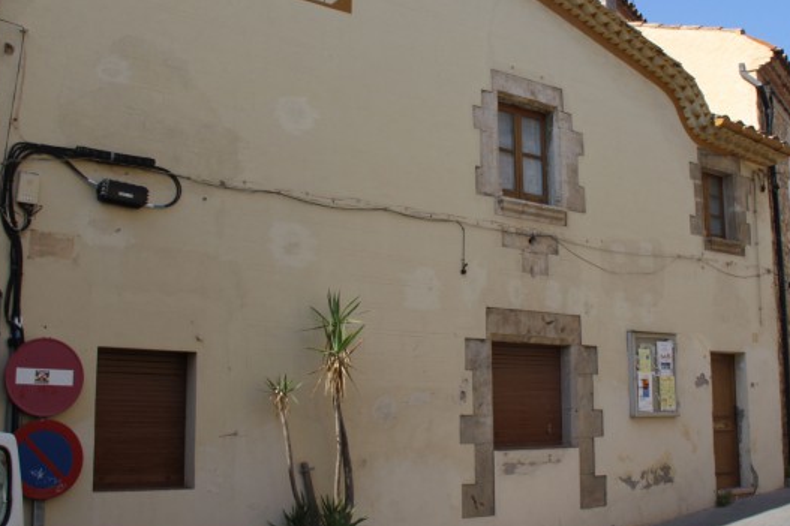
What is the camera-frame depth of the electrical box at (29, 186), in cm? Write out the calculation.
Edges: (28, 171), (28, 205)
Real span parallel to the image plane ≈ 23.9 cm
Span in the image = 205 − 171 = 34 px
Focal length ≈ 1010 px
Distance from the camera = focal length × real span / span in the image = 1010 × 23.9 / 34 = 710.0 cm
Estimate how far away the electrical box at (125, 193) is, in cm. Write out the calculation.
Edges: (94, 188), (149, 199)
Real span parallel to the image plane ≈ 40.9 cm
Span in the image = √((149 − 94)² + (199 − 188)²) = 56 px
Distance from the camera = focal length × real span / span in the image = 1010 × 40.9 / 56 = 737.7 cm
